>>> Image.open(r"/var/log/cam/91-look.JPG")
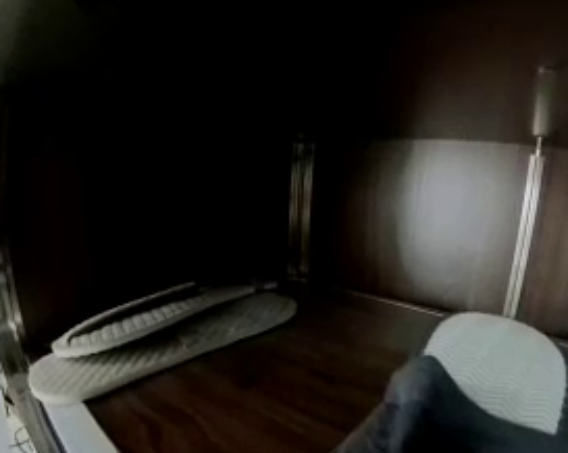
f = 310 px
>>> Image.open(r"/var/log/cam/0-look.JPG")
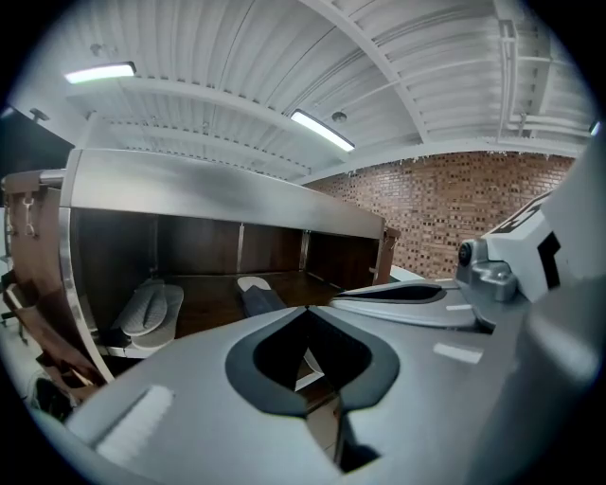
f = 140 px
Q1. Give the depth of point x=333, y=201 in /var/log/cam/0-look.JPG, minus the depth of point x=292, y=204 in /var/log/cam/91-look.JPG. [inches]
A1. -10.2 inches

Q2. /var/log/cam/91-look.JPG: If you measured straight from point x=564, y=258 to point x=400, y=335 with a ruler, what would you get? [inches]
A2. 8.8 inches

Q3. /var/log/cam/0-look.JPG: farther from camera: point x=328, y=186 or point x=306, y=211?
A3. point x=328, y=186

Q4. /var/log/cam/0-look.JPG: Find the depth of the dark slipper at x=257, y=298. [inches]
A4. 13.5 inches

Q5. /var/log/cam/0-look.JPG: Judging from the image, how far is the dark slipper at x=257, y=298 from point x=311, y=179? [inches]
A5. 163.6 inches

